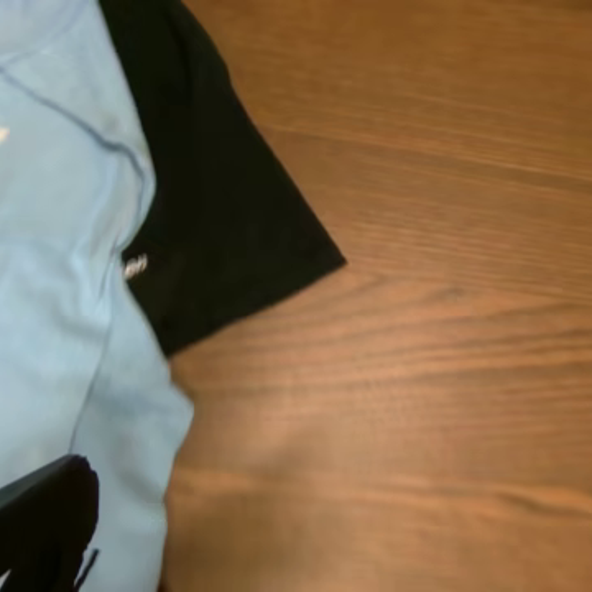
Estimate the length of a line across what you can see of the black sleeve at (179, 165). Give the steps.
Actual size: about 19.4 cm
Opposite edges: (108, 30), (257, 312)
Apparent size = sqrt((257 - 108)^2 + (312 - 30)^2) = 319 px
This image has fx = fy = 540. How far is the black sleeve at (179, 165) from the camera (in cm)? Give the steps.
Depth = focal length * actual size / apparent size = 540 * 19.4 / 319 = 32.8 cm
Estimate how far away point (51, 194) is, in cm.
27.5
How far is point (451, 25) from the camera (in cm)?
39.3
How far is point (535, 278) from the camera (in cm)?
35.7
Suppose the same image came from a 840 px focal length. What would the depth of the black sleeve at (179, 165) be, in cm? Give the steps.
Depth = focal length * actual size / apparent size = 840 * 19.4 / 319 = 51.1 cm
